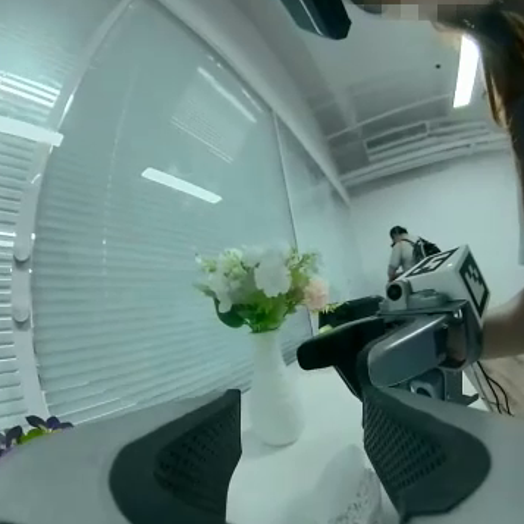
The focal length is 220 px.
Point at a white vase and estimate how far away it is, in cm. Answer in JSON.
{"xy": [275, 404], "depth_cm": 33.8}
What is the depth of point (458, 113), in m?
2.157
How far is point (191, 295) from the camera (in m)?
0.560
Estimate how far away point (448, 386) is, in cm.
17.2
